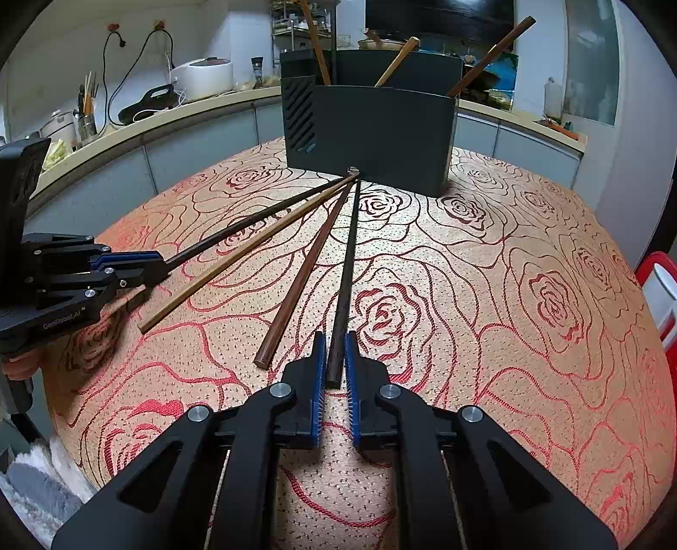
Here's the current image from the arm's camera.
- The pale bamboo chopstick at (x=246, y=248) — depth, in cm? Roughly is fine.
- I'd say 19 centimetres.
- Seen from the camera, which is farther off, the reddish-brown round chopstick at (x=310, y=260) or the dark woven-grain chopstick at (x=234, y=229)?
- The dark woven-grain chopstick, it's more distant.
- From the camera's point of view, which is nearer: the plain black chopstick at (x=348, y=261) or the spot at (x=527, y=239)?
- The plain black chopstick at (x=348, y=261) is the nearer one.
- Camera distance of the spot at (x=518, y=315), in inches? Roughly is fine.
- Somewhere near 6 inches.
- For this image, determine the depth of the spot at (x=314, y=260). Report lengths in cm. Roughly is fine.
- 18 centimetres.
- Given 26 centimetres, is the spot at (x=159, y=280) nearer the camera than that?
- Yes
